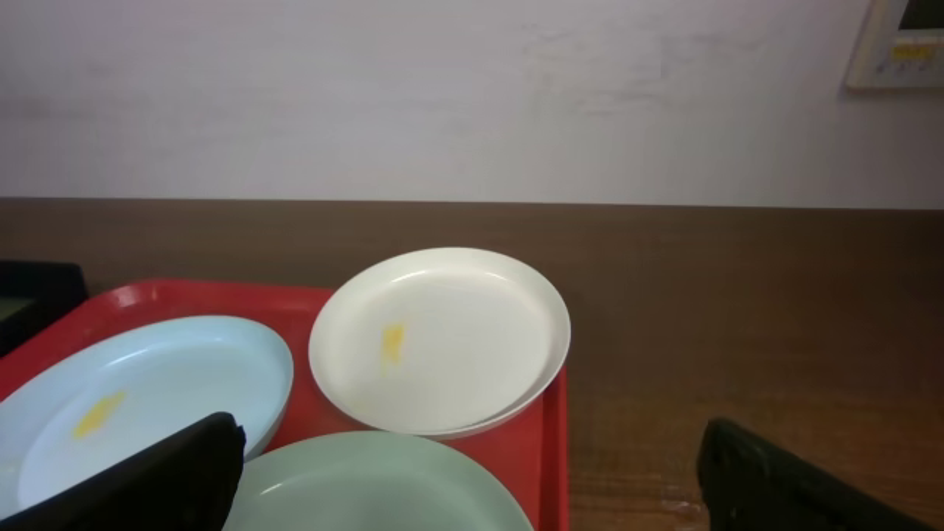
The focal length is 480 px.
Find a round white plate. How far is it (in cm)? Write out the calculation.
Position in the image: (440, 341)
Edges: (310, 342), (568, 342)
Size in the image = 568 - 310 = 258 px
Actual size ≈ 18.3 cm
Distance = focal length × actual size / size in the image = 480 × 18.3 / 258 = 34.0 cm
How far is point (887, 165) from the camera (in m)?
0.56
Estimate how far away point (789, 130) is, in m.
0.55
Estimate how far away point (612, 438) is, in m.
0.30
